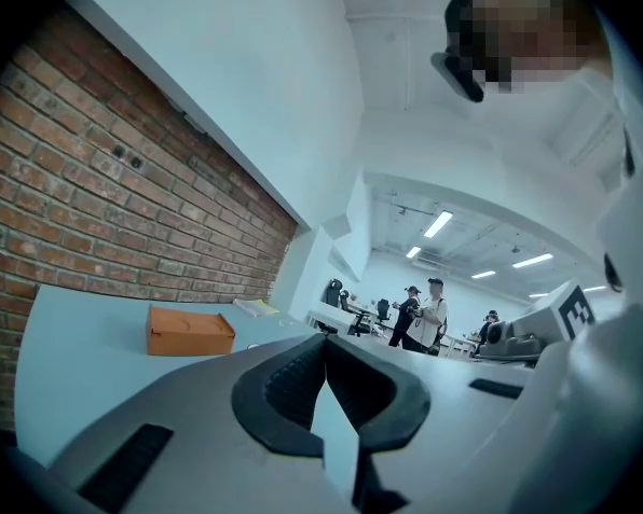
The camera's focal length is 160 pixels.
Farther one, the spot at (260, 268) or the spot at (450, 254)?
The spot at (450, 254)
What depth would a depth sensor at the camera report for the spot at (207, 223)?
~605 millimeters
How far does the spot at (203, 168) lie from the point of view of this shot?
~506 millimeters
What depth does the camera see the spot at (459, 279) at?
~4188 millimeters
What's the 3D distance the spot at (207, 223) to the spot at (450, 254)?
~5661 millimeters
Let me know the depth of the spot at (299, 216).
~1026 millimeters
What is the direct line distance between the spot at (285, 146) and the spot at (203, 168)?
~392 millimeters
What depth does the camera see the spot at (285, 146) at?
~692 millimeters
